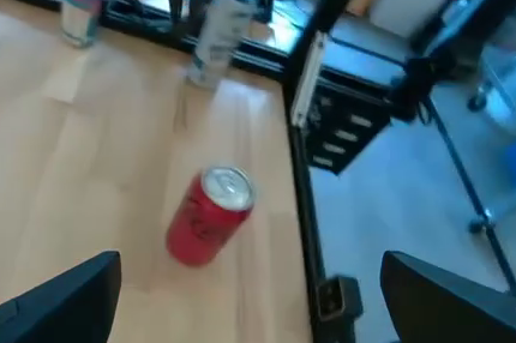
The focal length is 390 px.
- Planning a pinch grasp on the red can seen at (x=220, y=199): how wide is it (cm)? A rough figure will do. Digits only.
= 6
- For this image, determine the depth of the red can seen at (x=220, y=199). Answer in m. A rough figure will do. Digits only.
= 0.35
